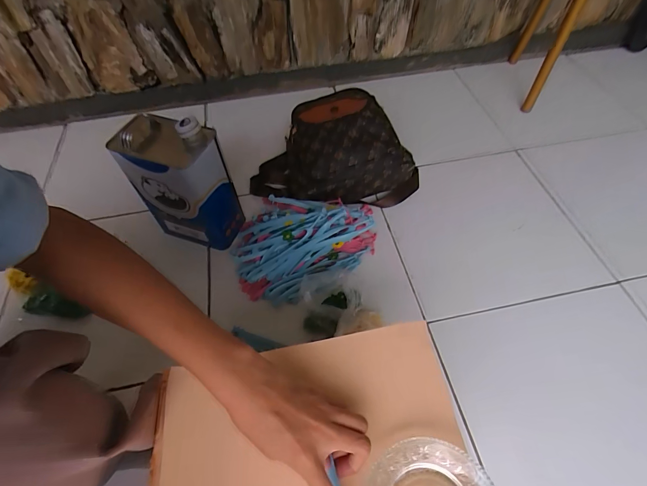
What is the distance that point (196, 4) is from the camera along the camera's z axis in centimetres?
80.9

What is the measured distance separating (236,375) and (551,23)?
1.314 m

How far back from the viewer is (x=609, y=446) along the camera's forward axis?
61.9 cm

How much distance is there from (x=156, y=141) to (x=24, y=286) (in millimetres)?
382

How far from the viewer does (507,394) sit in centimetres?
71.5

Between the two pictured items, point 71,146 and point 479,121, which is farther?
point 479,121

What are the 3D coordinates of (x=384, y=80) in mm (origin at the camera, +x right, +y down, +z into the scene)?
(192, -508, 1076)

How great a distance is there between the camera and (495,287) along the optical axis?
0.699 m

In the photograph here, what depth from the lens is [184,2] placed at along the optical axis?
80.9 centimetres

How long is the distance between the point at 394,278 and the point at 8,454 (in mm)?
579

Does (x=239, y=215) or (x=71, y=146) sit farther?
(x=71, y=146)

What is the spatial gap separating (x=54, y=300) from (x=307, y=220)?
1.687 ft

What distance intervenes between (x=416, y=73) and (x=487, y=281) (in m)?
0.712

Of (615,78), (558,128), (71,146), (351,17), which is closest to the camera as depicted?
(351,17)

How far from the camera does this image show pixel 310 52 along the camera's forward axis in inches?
39.22

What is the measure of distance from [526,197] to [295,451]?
2.336ft

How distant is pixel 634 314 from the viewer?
63.2 centimetres

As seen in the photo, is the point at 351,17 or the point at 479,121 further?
the point at 479,121

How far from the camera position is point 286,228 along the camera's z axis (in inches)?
25.54

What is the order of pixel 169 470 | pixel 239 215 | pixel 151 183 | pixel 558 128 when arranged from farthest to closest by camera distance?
1. pixel 558 128
2. pixel 239 215
3. pixel 151 183
4. pixel 169 470

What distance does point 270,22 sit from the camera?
2.897 ft

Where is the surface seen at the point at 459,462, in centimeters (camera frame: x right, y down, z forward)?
(11.9, 19.1, 30.0)

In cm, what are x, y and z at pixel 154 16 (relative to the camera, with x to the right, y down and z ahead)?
(-40.1, -53.8, 81.5)
